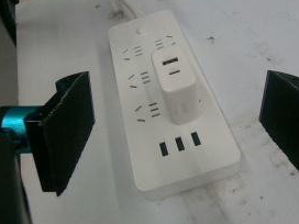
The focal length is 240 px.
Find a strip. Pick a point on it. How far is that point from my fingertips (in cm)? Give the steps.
Where the fingertips would meet: at (176, 113), depth: about 11.2 cm
Strip: at (200, 155), depth: about 18.9 cm
Ahead = object depth - fingertip depth = 18.9 - 11.2 = 7.7 cm
Right of the fingertips: about 2.5 cm
Down from the fingertips: about 3.8 cm
Distance = sqrt(ahead^2 + right^2 + down^2) = sqrt(7.7^2 + 2.5^2 + 3.8^2) = 8.9 cm
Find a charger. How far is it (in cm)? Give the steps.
Pixel: (175, 85)
Edge pixels: (162, 89), (196, 78)
Size in the image = sqrt((196 - 162)^2 + (89 - 78)^2) = 36 px
Real size: about 2.7 cm
Distance = focal length * real size / size in the image = 240 * 2.7 / 36 = 18.0 cm
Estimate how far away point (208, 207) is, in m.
0.194
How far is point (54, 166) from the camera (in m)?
0.076
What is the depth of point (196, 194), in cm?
20.2
